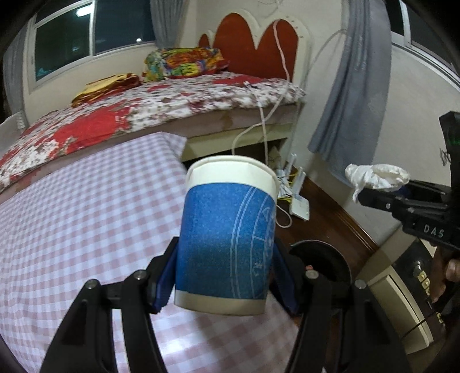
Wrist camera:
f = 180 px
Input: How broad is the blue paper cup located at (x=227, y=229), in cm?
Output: 5 centimeters
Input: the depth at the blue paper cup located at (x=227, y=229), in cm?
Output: 8 centimeters
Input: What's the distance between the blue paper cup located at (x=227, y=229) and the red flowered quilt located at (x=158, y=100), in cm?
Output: 60 centimeters
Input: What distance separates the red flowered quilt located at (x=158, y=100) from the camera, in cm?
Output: 51 centimeters
